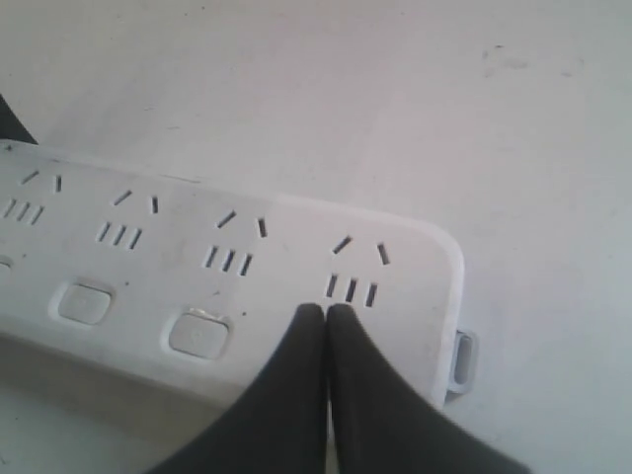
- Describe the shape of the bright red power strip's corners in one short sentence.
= The power strip is white, not bright red, and its visible corners are rounded.
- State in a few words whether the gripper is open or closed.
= Closed
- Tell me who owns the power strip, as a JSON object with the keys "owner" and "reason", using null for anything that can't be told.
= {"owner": null, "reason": "The photo does not show who owns the power strip."}
- After a 1.7 in push forward along its pointing axis, is the end effector still shy of the power strip at (238,277)? Reply YES or NO.
= NO
- My fingers vs the power strip at (238,277): how far apart, left to right? Use inches.
= left by 0.8
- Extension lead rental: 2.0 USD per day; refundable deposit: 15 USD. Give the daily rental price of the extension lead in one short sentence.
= The extension lead rents for 2.0 USD per day.
